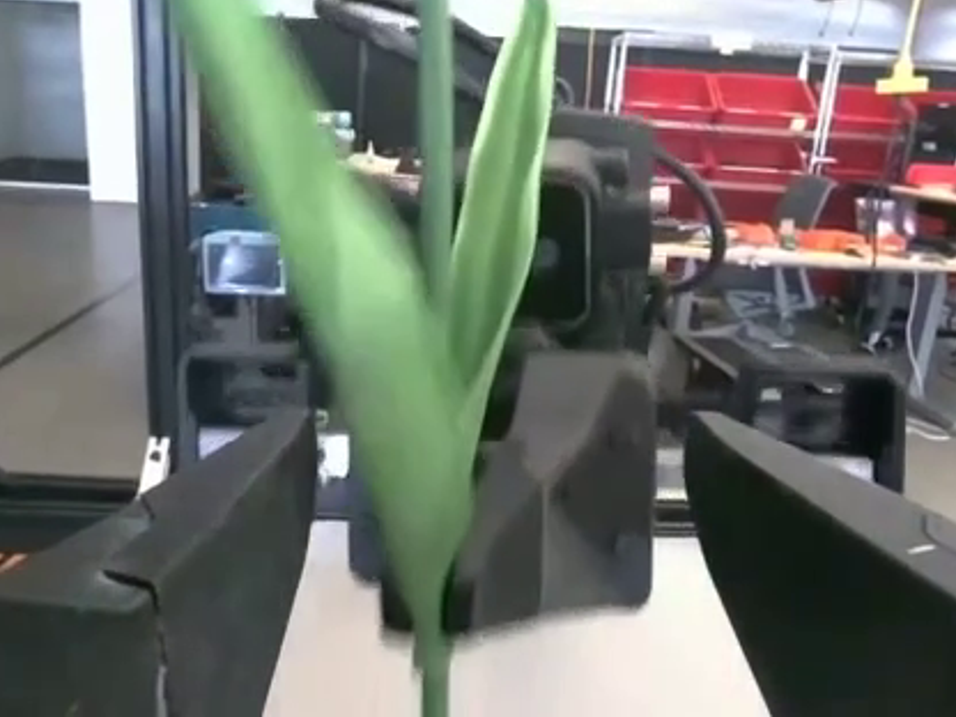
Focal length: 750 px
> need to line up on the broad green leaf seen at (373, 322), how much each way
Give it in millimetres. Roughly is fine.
left: 18; up: 20
